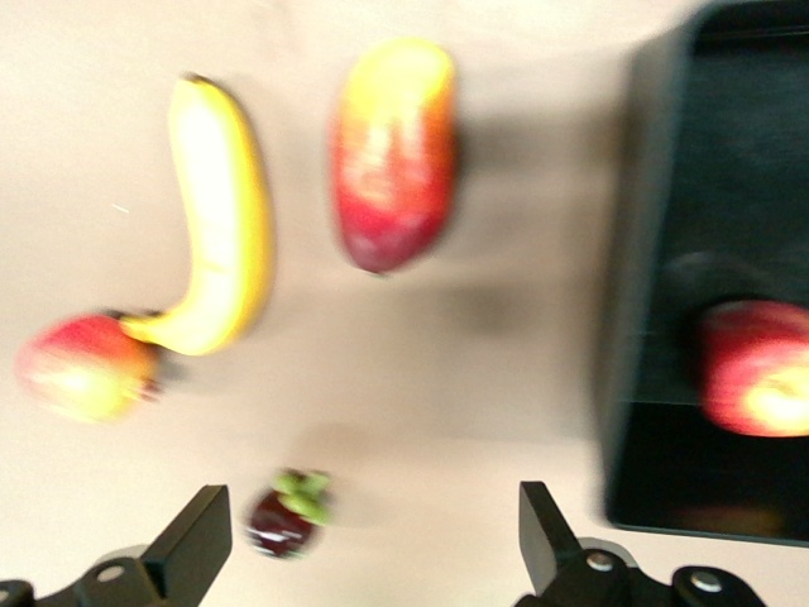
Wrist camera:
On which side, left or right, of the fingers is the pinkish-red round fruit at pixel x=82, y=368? left
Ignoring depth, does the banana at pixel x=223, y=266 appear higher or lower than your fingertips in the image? higher
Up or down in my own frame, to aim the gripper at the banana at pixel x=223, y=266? up
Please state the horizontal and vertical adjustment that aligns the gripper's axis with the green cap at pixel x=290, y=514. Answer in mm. 85 mm left, 121 mm down
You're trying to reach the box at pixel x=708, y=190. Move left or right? right
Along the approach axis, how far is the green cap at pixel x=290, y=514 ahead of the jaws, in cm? 22 cm
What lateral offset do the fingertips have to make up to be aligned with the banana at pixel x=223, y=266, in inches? 4 in left
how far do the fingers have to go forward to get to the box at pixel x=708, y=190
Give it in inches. 4 in
